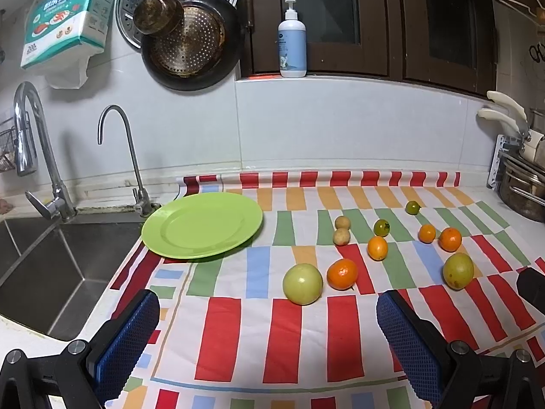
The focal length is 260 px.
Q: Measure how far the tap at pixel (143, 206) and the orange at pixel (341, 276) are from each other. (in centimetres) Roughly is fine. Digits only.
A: 44
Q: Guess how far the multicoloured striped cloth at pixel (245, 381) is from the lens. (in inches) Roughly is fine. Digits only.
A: 9
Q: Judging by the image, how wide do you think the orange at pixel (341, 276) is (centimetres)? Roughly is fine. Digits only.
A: 4
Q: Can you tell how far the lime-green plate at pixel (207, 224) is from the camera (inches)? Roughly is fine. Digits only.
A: 19
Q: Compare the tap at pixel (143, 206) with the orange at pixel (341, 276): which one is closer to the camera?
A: orange
